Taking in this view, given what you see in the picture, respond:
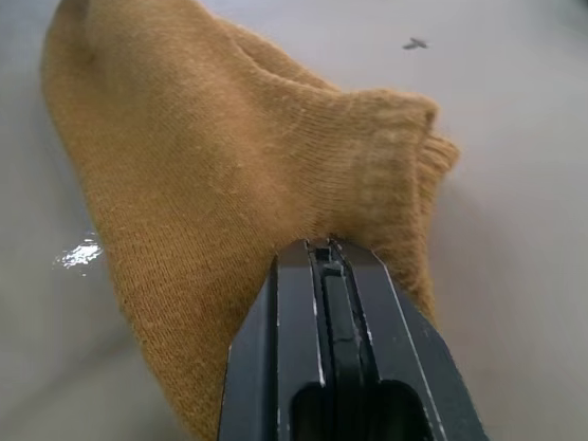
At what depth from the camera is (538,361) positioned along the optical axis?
9.2 centimetres

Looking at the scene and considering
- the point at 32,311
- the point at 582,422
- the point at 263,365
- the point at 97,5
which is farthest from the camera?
the point at 97,5

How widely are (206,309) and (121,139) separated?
0.209 ft

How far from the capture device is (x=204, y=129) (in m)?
0.111

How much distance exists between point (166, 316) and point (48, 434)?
4.1cm

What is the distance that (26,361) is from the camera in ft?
0.344

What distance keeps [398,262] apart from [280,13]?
5.03 inches

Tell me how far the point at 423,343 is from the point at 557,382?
0.153ft

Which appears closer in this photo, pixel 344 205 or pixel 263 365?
pixel 263 365

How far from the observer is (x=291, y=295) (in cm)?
7.1

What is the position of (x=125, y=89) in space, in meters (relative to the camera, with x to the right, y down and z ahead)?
(-0.054, -0.042, 0.129)

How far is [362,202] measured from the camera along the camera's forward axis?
0.098 metres

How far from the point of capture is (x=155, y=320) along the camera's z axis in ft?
0.298

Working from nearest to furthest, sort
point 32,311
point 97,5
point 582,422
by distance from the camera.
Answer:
1. point 582,422
2. point 32,311
3. point 97,5

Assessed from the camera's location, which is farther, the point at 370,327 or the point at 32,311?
the point at 32,311

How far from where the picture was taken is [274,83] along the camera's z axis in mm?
121

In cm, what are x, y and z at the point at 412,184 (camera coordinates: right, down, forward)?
(2.6, -0.8, 9.3)

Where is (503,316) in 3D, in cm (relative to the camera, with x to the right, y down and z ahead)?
(4.7, 2.2, 9.6)

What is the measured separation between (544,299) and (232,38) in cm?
11.6

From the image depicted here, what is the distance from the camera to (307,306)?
0.068 m

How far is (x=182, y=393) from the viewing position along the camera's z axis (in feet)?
0.279

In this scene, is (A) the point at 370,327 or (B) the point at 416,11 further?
(B) the point at 416,11

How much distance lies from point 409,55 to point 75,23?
0.123 metres
